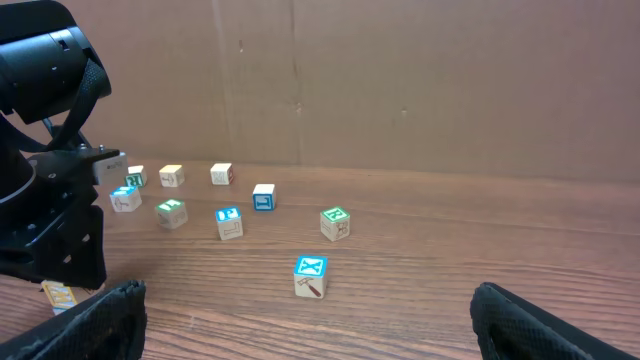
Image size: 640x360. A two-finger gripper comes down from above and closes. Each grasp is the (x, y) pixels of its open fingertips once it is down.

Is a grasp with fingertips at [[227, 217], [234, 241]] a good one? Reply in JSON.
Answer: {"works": true}

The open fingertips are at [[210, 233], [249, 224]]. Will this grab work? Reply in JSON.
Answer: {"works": true}

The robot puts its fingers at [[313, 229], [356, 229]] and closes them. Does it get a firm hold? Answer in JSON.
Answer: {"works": true}

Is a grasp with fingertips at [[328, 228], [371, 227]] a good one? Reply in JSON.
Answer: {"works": false, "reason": "finger_hits_object"}

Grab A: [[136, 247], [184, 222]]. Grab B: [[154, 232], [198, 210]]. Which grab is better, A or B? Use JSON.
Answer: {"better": "B", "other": "slips"}

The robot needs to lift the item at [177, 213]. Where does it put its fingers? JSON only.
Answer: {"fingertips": [[150, 224], [195, 213]]}

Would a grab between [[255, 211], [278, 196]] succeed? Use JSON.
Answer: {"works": true}

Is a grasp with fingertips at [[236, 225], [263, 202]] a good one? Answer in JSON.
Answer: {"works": false, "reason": "finger_hits_object"}

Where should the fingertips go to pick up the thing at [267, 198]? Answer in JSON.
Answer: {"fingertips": [[251, 203], [279, 202]]}

